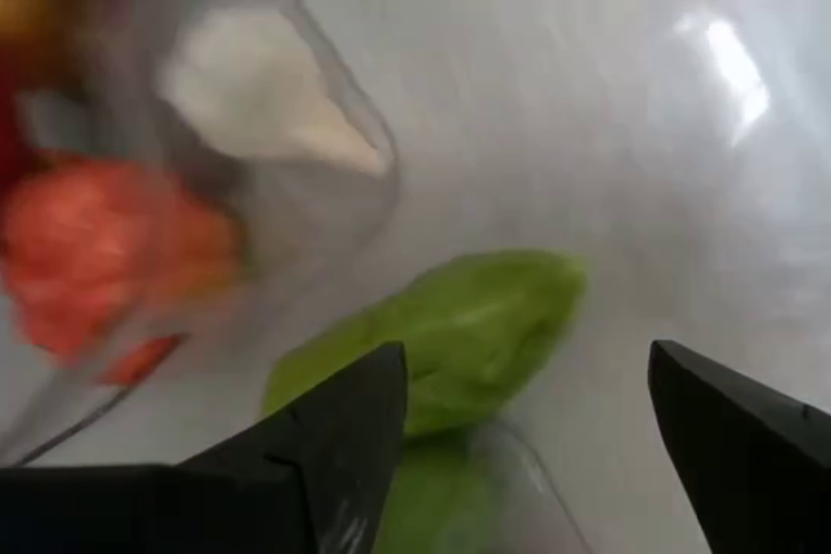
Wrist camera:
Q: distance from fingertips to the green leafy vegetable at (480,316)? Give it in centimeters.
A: 5.4 cm
